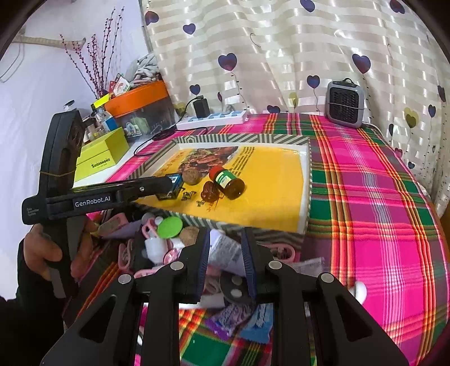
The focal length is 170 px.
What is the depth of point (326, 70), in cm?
36.4
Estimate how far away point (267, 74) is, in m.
0.447
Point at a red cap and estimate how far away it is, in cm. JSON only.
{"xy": [216, 168], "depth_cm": 26.3}
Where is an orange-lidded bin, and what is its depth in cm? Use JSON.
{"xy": [144, 111], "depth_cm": 55.6}
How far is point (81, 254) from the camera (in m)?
0.133
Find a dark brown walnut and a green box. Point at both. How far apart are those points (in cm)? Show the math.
Dark brown walnut: at (210, 193), depth ≈ 24.0 cm
Green box: at (103, 153), depth ≈ 47.0 cm
Gap in the image plane ≈ 40.3 cm
Depth gap = 47.0 - 24.0 = 23.0 cm
Straight-line distance = sqrt(gap in the image plane^2 + depth gap^2) = sqrt(40.3^2 + 23.0^2) = 46.4 cm
